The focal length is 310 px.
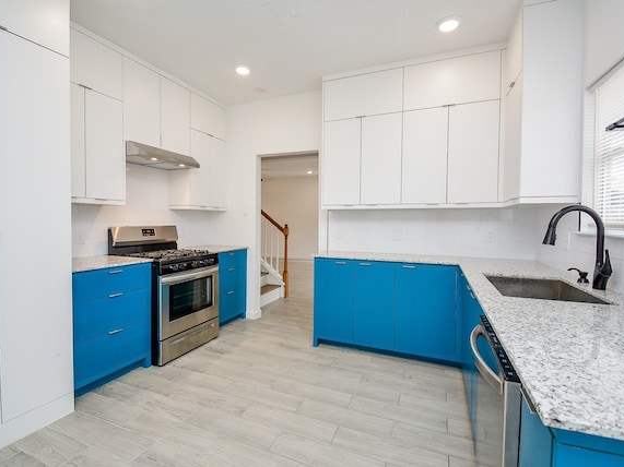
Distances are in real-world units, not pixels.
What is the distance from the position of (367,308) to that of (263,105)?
9.22 feet

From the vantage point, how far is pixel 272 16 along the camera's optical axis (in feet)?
7.77

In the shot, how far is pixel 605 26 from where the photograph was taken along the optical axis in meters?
1.82

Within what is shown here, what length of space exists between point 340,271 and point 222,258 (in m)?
1.43

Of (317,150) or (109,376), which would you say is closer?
(109,376)

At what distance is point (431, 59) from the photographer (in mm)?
2965

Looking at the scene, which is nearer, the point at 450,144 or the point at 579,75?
the point at 579,75

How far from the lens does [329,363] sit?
285 cm

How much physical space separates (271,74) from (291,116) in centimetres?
63

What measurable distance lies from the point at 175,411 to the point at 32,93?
7.15 ft

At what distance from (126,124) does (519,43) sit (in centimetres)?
328

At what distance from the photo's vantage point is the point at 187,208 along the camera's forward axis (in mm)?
3661

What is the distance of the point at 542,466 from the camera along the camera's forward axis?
0.73 meters

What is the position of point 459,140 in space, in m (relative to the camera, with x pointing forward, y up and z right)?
(2.89, 0.85, 1.34)

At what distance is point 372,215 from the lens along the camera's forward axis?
138 inches

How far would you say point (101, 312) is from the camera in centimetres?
232

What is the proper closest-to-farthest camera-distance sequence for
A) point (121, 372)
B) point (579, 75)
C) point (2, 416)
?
point (2, 416), point (579, 75), point (121, 372)

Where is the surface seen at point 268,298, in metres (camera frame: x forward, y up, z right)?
(4.83, -1.00, -0.68)

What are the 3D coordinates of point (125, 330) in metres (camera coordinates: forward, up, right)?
(2.50, -0.78, -1.51)

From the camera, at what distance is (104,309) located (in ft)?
7.67

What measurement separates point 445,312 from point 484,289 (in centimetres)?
115

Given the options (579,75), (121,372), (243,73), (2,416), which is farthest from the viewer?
(243,73)

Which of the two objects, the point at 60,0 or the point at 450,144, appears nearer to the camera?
the point at 60,0
